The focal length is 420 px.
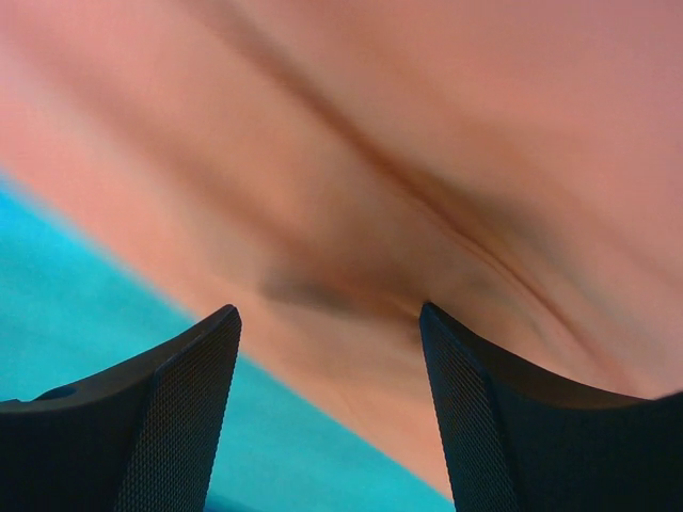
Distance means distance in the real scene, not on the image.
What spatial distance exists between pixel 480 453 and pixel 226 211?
110mm

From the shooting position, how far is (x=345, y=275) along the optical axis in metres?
0.151

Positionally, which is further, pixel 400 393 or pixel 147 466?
pixel 400 393

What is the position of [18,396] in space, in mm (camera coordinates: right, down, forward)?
(-228, 96, 292)

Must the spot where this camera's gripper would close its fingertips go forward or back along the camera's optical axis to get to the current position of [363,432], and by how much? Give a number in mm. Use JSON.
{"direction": "forward", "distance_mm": 54}

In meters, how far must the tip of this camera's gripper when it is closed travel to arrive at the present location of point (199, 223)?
0.059

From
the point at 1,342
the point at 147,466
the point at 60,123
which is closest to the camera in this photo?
the point at 147,466

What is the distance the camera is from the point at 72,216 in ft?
0.569

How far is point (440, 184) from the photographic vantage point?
12.2cm

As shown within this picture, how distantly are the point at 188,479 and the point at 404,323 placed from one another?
3.39 inches

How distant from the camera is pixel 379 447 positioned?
0.206 metres

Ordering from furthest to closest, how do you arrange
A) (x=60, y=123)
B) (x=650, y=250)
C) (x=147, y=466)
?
(x=60, y=123), (x=650, y=250), (x=147, y=466)

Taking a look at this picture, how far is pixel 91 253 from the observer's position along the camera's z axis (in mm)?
184

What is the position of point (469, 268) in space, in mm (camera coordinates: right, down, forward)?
(40, 3, 135)

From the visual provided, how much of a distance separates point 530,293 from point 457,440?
0.054 metres

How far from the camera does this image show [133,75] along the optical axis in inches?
5.06

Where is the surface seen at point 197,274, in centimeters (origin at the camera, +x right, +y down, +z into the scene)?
(-6.0, 0.6, 17.2)

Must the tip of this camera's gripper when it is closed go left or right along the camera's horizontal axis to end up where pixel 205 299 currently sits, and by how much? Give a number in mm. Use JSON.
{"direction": "left", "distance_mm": 54}

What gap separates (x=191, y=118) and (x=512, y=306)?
0.120 meters

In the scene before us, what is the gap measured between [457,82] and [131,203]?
0.124m

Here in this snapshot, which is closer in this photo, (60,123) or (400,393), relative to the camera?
(60,123)

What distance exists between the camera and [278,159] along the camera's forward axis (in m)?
0.132

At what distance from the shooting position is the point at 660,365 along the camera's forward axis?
13.4 cm

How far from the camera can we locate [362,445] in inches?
8.22

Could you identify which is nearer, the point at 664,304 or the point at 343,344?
the point at 664,304

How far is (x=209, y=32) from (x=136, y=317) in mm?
140

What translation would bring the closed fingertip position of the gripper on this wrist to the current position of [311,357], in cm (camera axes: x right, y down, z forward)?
(-0.9, 2.4, 3.4)
